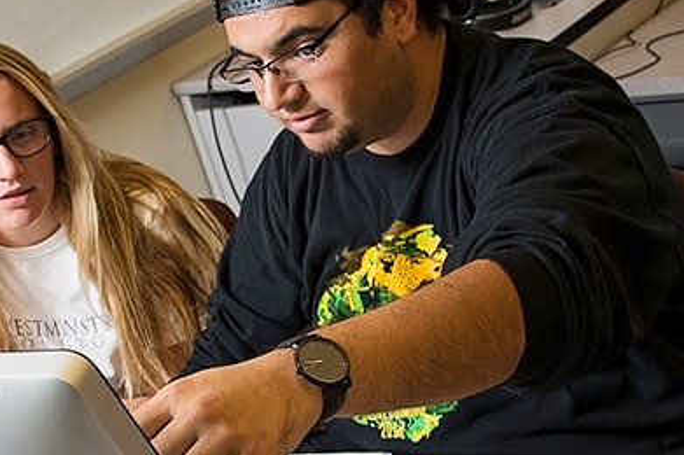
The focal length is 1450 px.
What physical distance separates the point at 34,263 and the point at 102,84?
3.37ft

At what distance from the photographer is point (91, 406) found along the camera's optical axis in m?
0.78

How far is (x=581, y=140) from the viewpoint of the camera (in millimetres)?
1336

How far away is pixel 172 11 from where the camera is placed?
3.29m

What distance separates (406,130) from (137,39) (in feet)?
5.58

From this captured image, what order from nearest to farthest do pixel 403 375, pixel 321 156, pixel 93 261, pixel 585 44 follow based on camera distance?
pixel 403 375 < pixel 321 156 < pixel 93 261 < pixel 585 44

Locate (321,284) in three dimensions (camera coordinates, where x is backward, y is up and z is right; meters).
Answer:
(-1.68, -0.07, -0.02)

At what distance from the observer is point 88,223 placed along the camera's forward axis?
2.05m

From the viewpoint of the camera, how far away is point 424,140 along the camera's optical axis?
155cm

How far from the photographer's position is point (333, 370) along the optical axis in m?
1.02

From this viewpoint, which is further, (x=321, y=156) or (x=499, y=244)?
(x=321, y=156)

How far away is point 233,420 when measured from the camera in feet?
3.11

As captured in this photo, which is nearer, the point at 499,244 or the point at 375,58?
the point at 499,244

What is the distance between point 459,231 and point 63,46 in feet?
5.61

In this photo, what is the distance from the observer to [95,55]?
3.06 metres

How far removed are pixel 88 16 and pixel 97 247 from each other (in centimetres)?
114

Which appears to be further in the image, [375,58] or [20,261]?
[20,261]

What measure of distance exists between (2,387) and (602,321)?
0.58 meters

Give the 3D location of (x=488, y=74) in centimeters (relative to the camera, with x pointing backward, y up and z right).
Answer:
(-154, 16, 15)

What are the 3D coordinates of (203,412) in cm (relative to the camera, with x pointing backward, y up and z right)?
(-93, -12, -9)

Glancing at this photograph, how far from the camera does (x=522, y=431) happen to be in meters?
1.46

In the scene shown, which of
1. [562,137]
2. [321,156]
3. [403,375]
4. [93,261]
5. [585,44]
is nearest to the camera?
[403,375]

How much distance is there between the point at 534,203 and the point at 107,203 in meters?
0.98
